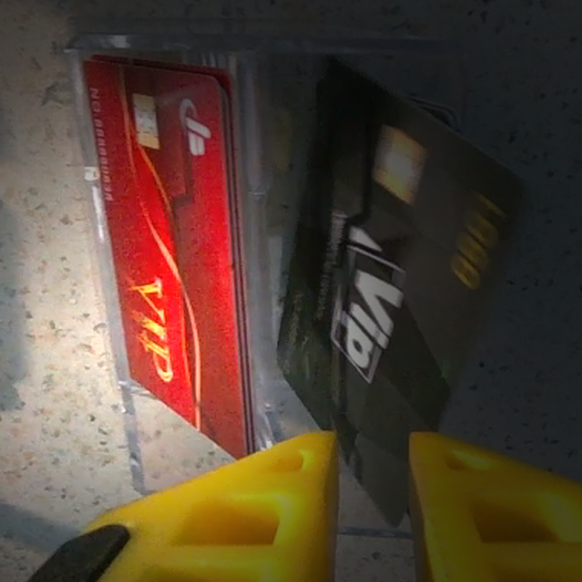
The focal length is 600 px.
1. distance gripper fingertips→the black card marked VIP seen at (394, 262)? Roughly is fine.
The black card marked VIP seen at (394, 262) lies roughly 36 millimetres from the fingertips.
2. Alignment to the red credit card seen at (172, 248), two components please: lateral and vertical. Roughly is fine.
To aim the arm at the red credit card seen at (172, 248), jog it 44 millimetres to the left and 12 millimetres up.
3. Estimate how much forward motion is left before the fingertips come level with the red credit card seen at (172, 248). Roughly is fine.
Along the tool axis, the red credit card seen at (172, 248) sits beyond the tool tip by 48 millimetres.
